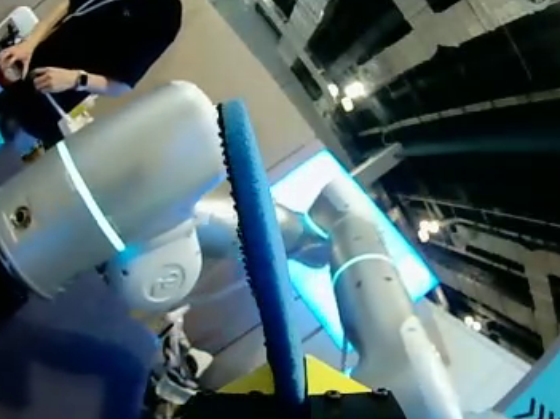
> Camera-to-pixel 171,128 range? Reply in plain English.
The distance between the lens and pixel 171,128 is 0.2 m.
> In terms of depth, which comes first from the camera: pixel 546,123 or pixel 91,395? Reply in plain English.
For pixel 546,123 versus pixel 91,395, closer to the camera is pixel 91,395.
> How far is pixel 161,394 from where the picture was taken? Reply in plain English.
Seen from the camera, pixel 161,394 lies at a depth of 1.4 m.
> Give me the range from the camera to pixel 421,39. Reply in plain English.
Looking through the camera, pixel 421,39 is about 4.1 m away.
